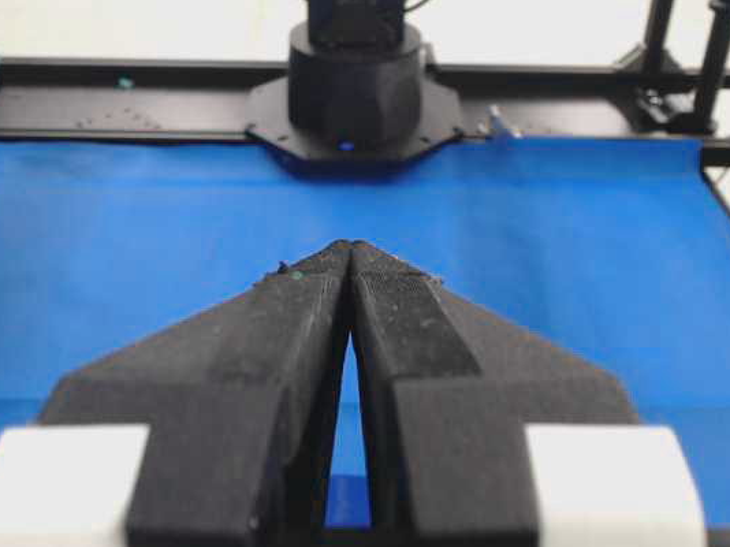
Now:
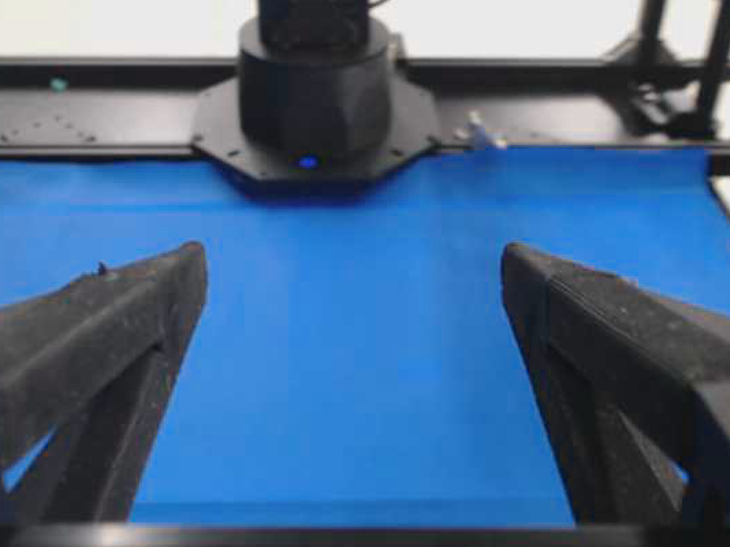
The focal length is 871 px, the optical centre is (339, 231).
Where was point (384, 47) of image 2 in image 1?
[416, 48]
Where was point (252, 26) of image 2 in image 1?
[301, 28]
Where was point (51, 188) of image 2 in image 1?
[124, 165]
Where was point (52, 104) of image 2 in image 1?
[121, 99]
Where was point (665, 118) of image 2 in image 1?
[666, 118]
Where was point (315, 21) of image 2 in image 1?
[356, 24]
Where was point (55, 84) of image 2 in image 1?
[122, 82]
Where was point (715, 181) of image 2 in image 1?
[709, 171]
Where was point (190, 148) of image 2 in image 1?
[244, 134]
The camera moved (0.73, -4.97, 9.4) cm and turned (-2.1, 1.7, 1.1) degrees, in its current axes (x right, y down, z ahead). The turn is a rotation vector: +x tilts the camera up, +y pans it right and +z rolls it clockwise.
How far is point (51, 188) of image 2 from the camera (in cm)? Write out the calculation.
Match in image 1: (124, 165)
Lens distortion: small
Without the rotation = (124, 165) rotated by (2.1, -1.7, -1.1) degrees = (94, 137)
Shift in y = 137 - 188 = -51 px
Pixels from centre = 137 - 231 = -94 px
Depth = (focal length × move down - pixels from centre × move ahead) / shift = (871 × (-4.97) - (-94) × 9.4) / (-51) = (-4328.87 - (-883.6)) / (-51) = -3445.27 / (-51) = 67.6 cm
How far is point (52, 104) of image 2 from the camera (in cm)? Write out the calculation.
Match in image 1: (121, 99)
Lens distortion: small
Without the rotation = (121, 99) rotated by (2.1, -1.7, -1.1) degrees = (89, 69)
Shift in x = 89 - 52 = 37 px
Pixels from centre = 89 - 339 = -250 px
Depth = (focal length × move right - pixels from centre × move ahead) / shift = (871 × 0.73 - (-250) × 9.4) / 37 = (635.83 - (-2350)) / 37 = 2985.83 / 37 = 80.7 cm
